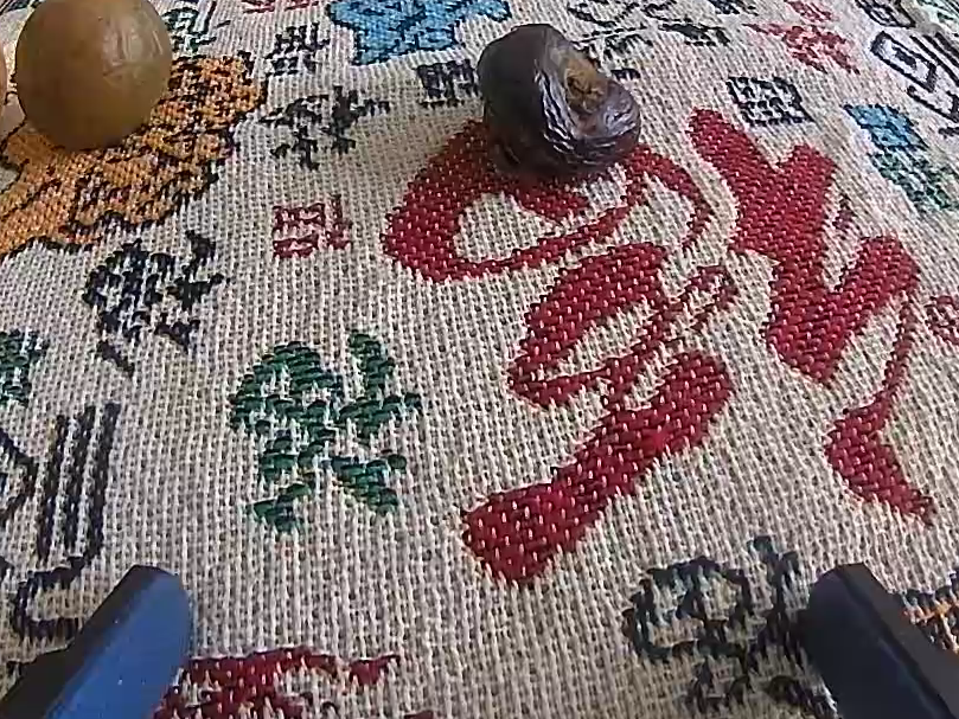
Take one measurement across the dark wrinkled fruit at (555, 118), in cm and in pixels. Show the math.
Physical span ~ 3.8 cm
Endpoints: (480, 55), (611, 165)
Span in the image = sqrt((611 - 480)**2 + (165 - 55)**2) = 171 px
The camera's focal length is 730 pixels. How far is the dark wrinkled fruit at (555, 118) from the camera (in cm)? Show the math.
Depth = focal length * physical span / span in the image = 730 * 3.8 / 171 = 16.2 cm
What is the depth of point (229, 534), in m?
0.115
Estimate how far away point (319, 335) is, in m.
0.140
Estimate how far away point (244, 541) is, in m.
0.114
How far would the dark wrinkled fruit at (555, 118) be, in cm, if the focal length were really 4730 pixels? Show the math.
Depth = focal length * physical span / span in the image = 4730 * 3.8 / 171 = 105.1 cm
